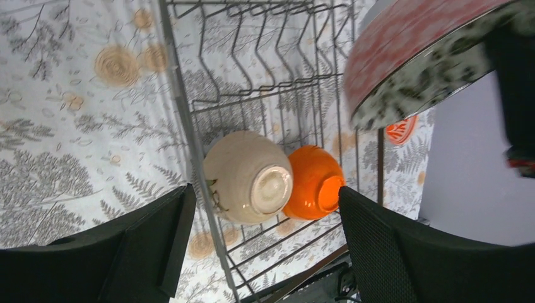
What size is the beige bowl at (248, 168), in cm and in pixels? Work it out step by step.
True size ≈ 10.8 cm
Edges: (237, 132), (262, 222)
Apparent size = sqrt((262 - 237)^2 + (222 - 132)^2) = 93 px
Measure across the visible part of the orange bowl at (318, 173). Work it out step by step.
True size ≈ 10.4 cm
Edges: (311, 219), (319, 147)
Apparent size = sqrt((319 - 311)^2 + (219 - 147)^2) = 72 px
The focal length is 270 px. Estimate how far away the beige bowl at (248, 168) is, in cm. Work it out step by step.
Distance from the camera = focal length * true size / apparent size = 270 * 10.8 / 93 = 31.4 cm
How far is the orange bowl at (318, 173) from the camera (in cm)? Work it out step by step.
Distance from the camera = focal length * true size / apparent size = 270 * 10.4 / 72 = 39.0 cm
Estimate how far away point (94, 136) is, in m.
0.268
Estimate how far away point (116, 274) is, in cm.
7.3
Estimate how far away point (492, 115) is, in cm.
65.7
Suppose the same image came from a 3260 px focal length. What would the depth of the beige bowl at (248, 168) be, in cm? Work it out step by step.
Distance from the camera = focal length * true size / apparent size = 3260 * 10.8 / 93 = 378.6 cm
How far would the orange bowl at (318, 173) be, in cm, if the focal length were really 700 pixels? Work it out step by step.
Distance from the camera = focal length * true size / apparent size = 700 * 10.4 / 72 = 101.1 cm
